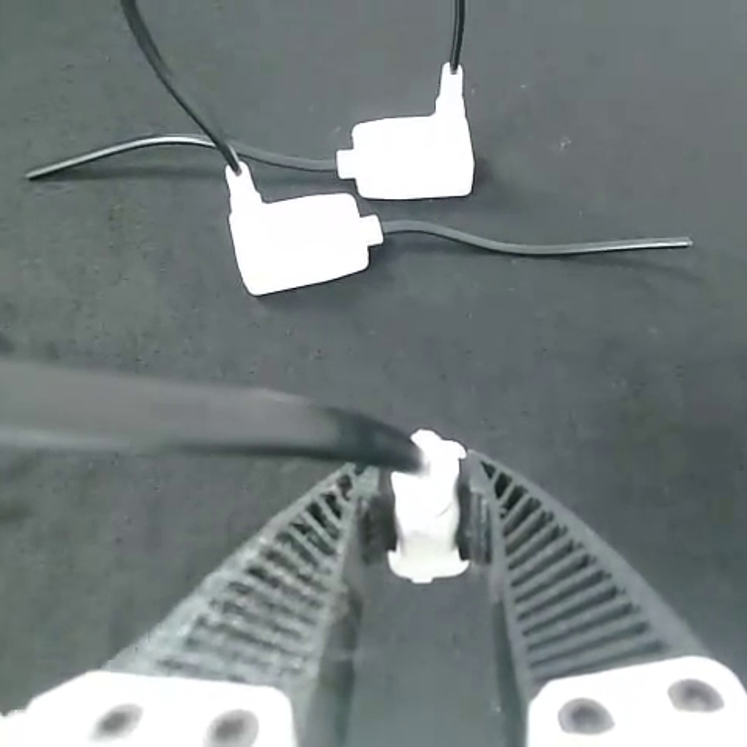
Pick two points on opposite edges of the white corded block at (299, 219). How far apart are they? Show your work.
Physical size ≈ 4.7 cm
Endpoints: (230, 234), (357, 207)
Size in the image = √((357 - 230)² + (234 - 207)²) = 130 px
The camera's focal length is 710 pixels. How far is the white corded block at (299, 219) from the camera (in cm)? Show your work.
Depth = focal length · physical size / size in the image = 710 · 4.7 / 130 = 25.7 cm
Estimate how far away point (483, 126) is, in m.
0.302
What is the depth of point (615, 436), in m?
0.259
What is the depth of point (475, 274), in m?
0.278
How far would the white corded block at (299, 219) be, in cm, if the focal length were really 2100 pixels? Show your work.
Depth = focal length · physical size / size in the image = 2100 · 4.7 / 130 = 75.9 cm
